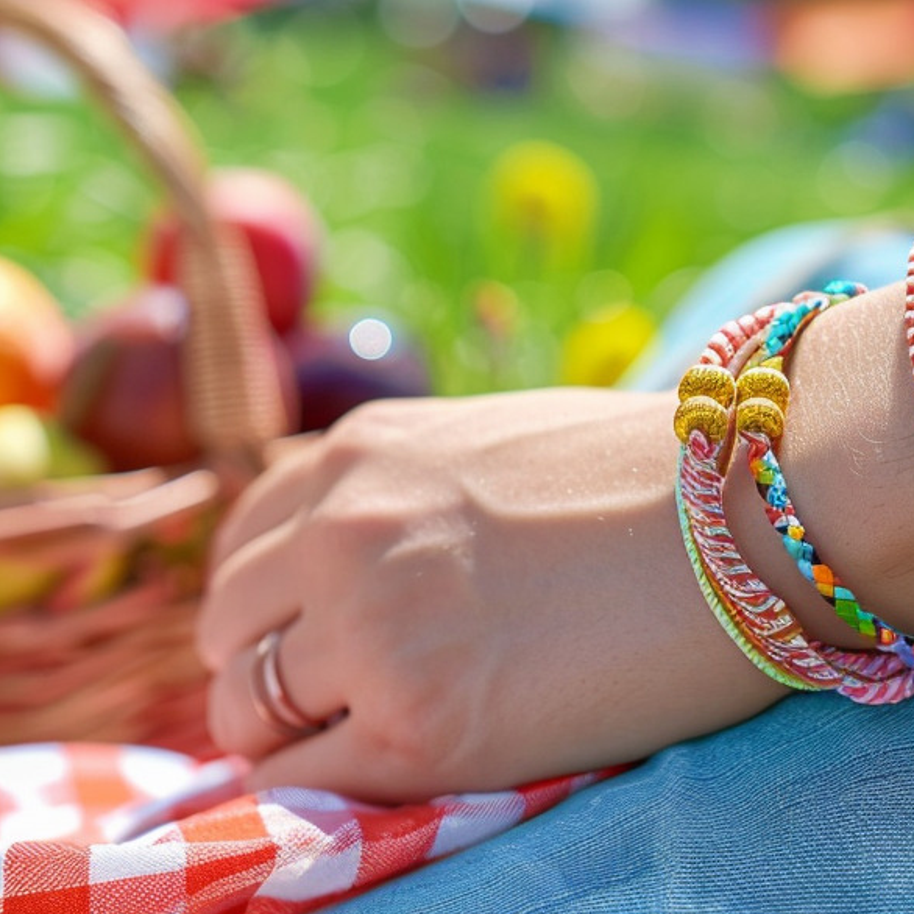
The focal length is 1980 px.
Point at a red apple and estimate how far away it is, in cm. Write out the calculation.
Position in the image: (139, 382)
Endpoints: (99, 454), (186, 300)
Span in the image = √((186 - 99)² + (454 - 300)²) = 177 px
Actual span ≈ 5.1 cm
Depth = focal length · actual span / span in the image = 1980 · 5.1 / 177 = 57.1 cm
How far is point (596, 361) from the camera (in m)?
0.655
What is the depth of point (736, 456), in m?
0.350
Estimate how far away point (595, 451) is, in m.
0.371
